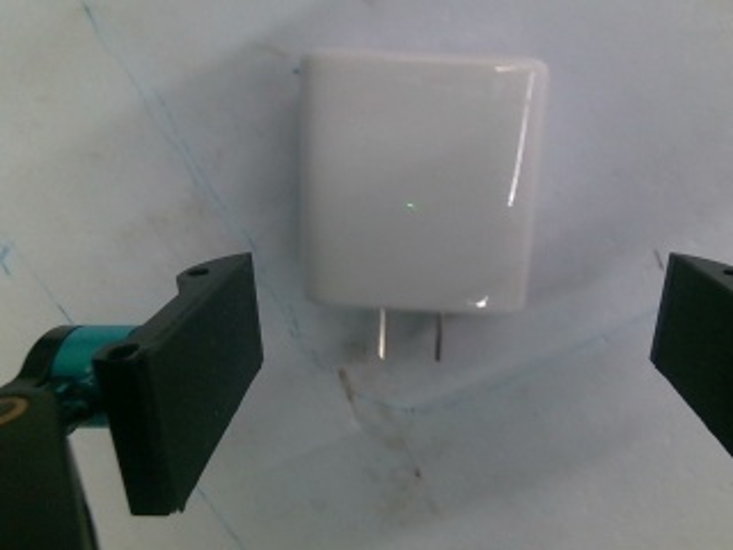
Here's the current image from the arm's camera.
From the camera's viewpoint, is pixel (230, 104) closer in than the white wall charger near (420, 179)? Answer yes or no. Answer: No.
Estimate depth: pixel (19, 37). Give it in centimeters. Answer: Estimated at 12.1 centimeters.
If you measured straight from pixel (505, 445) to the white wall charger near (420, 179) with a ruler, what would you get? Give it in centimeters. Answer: My estimate is 8.0 centimeters.
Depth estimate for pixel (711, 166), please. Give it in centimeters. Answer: Its depth is about 10.9 centimeters.
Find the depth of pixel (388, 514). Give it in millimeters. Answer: About 142 millimeters.
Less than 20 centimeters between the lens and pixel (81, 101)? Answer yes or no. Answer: Yes.
